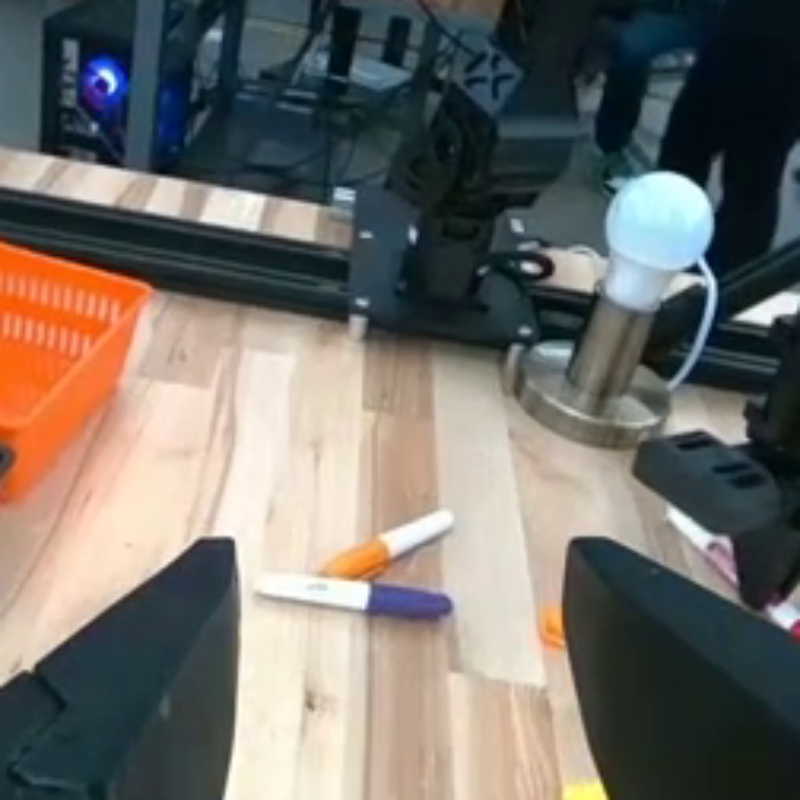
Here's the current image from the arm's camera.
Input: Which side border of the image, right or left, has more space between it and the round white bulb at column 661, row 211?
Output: left
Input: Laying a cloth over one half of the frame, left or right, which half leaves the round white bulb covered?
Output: right
